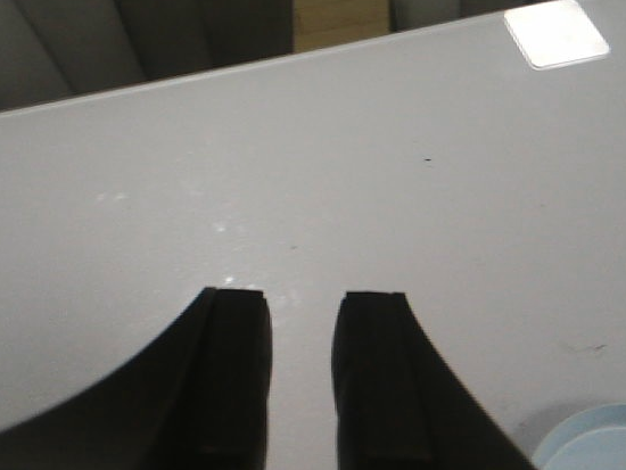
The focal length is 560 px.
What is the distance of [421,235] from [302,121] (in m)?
0.179

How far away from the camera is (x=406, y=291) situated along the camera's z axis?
1.574ft

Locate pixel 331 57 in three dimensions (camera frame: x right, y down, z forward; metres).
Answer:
(0.021, -0.202, 0.624)

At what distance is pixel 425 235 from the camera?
1.658 feet

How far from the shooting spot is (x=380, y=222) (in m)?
0.515

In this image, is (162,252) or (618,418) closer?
(618,418)

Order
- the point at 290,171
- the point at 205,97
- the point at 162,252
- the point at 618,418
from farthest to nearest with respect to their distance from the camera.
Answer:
the point at 205,97, the point at 290,171, the point at 162,252, the point at 618,418

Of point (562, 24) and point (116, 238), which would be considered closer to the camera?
point (116, 238)

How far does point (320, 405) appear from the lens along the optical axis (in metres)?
0.441

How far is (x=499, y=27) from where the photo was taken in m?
0.625

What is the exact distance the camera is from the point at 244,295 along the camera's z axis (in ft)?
0.375

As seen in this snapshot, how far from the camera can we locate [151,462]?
65mm

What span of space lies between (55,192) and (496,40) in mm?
499

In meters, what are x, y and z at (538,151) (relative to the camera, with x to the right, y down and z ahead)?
(0.217, -0.080, 0.539)

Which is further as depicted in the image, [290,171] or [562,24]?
[562,24]

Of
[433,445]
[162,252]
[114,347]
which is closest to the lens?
[433,445]

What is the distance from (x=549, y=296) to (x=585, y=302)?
0.091 feet

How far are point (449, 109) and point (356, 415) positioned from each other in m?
0.535

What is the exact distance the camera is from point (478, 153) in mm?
545

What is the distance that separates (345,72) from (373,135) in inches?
3.76

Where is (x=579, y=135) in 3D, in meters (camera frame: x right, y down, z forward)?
(0.258, -0.096, 0.544)

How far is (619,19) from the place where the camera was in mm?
615

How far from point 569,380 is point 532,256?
0.345 feet
